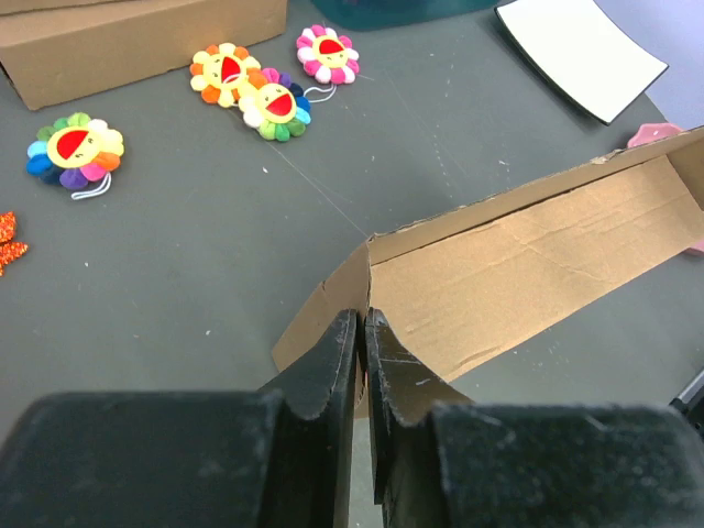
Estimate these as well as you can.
Of the spot at [520, 40] and the spot at [202, 415], is the latter farther from the camera? Return JSON.

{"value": false}

Give me the depth of the spot at [228, 312]. I need it in centimetres. Return JSON.

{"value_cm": 34.8}

What depth would a depth sensor at the camera report for the spot at [227, 35] (centimetres)? Return JSON.

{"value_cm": 42.0}

Now find how far the spot at [646, 37] is from the spot at [520, 40]. I need it in centimetres. Return JSON.

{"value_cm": 25.0}

Range to the spot at [432, 156] (centimetres)? Return JSON.

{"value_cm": 47.0}

Is the spot at [194, 402] nearer to the camera than the spot at [646, 37], or the other way round? Return JSON.

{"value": "spot at [194, 402]"}

Find the real distance, not the image one, between the spot at [227, 35] and the spot at [228, 312]. I need it in centimetres. Return JSON.

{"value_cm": 27.6}

